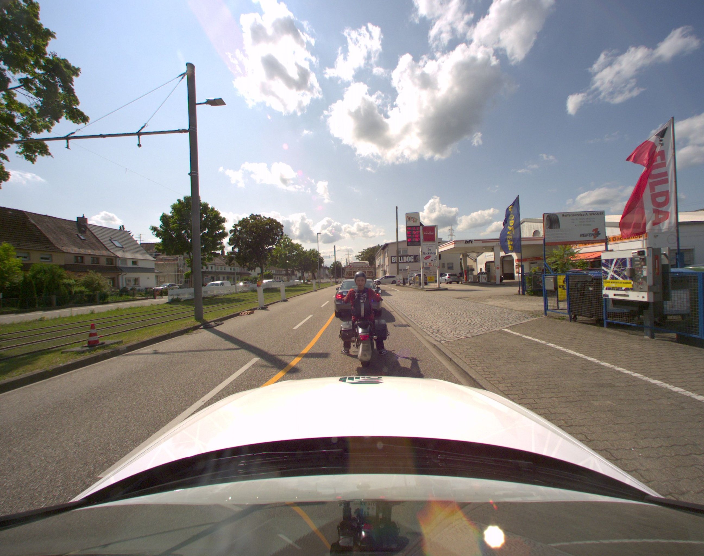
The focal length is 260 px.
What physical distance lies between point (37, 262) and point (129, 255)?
12021mm

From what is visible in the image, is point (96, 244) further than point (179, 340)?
Yes

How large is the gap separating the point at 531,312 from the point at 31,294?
101 feet

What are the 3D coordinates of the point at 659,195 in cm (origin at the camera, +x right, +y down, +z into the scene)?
(968, -257, 844)

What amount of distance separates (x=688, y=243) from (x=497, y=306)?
2204cm

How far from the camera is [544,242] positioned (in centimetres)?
819

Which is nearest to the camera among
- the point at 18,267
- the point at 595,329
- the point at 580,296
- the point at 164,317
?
the point at 595,329

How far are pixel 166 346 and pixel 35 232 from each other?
3876cm

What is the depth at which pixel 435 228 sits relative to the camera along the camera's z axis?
2557 cm

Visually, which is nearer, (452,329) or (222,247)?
(452,329)

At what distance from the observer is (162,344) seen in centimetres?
699

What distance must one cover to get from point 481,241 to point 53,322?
106 feet

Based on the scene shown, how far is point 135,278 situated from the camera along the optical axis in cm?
3986

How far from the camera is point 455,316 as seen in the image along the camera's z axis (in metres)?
9.03

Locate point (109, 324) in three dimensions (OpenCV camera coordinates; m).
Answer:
(-10.13, 1.95, 10.76)

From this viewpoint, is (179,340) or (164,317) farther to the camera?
(164,317)

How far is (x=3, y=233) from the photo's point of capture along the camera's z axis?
86.1 feet

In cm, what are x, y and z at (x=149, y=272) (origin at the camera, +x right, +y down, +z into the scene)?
(-3250, -60, 4122)

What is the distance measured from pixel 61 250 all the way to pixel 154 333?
3573cm

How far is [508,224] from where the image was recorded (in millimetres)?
16237

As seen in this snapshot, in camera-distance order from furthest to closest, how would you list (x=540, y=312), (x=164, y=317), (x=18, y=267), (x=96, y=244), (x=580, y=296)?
(x=96, y=244) → (x=18, y=267) → (x=164, y=317) → (x=540, y=312) → (x=580, y=296)

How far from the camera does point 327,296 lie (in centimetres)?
2172

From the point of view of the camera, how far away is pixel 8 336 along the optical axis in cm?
905
